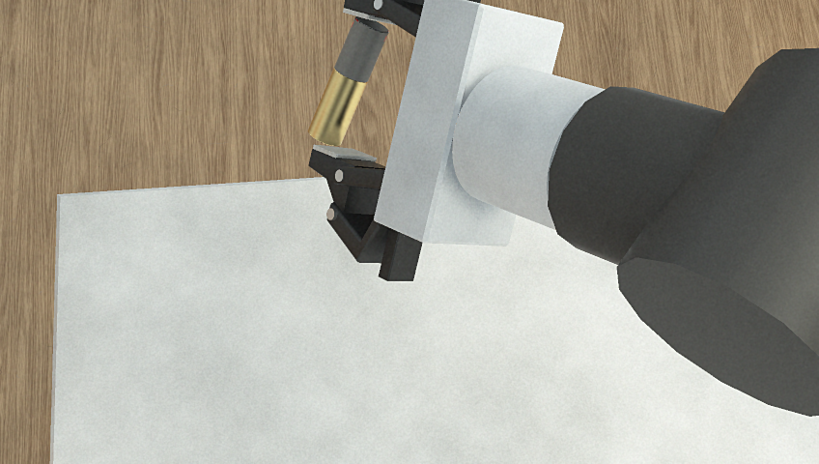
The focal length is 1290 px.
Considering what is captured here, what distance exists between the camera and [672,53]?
1503mm

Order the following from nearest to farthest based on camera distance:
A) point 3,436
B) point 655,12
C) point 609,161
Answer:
point 609,161, point 3,436, point 655,12

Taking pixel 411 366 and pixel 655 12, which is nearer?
pixel 411 366

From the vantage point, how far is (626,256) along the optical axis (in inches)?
14.11

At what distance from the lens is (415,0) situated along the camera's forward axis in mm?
479

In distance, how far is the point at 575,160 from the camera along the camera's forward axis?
387 millimetres

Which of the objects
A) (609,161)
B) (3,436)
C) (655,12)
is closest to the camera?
(609,161)

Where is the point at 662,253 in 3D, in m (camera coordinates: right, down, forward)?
(0.066, 0.006, 0.339)

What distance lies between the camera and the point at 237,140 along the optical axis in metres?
1.475

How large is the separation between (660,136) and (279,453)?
0.240m

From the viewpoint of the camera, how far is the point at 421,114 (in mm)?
441

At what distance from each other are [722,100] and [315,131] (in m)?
1.063

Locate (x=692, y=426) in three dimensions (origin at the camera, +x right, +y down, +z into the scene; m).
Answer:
(0.118, 0.081, 0.538)

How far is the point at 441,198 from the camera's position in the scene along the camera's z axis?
43.7 centimetres

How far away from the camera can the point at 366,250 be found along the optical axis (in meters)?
0.475

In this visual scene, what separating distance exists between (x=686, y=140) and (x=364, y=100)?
1137 millimetres

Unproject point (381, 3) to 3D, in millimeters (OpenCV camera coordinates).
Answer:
(-10, -83, 469)

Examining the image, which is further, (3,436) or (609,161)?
(3,436)

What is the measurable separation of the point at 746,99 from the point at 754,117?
0.011 meters

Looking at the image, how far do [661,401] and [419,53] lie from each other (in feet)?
0.638

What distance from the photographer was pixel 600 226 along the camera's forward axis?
384mm

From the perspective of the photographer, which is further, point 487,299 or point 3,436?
point 3,436

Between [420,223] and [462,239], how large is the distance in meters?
0.019
